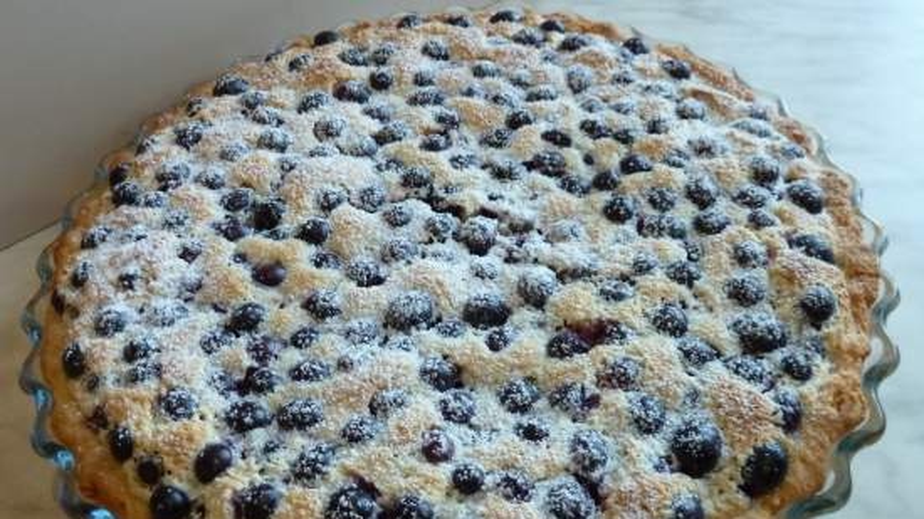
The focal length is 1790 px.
The blueberry @ (696, 447) measures 1.4 centimeters across.
Tip to tip, the pie @ (459, 286) measures about 25.7 centimeters.
